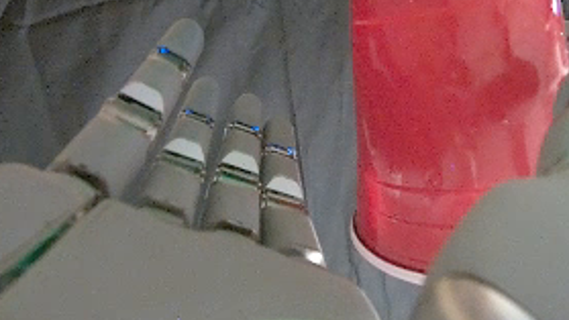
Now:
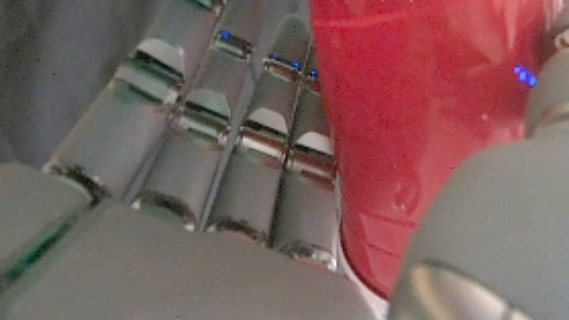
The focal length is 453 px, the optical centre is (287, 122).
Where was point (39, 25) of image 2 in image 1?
[108, 49]
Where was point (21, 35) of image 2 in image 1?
[91, 56]
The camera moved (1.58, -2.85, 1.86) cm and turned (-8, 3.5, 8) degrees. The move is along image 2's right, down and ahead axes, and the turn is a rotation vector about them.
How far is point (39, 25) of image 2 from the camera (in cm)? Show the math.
Same point in image 1: (108, 49)
Lens distortion: small, but non-square pixels can throw off triangulation
Depth by eye ≈ 62.9 cm
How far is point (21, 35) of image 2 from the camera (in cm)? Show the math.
Same point in image 1: (91, 56)
Lens distortion: small, but non-square pixels can throw off triangulation
Depth by eye ≈ 62.0 cm
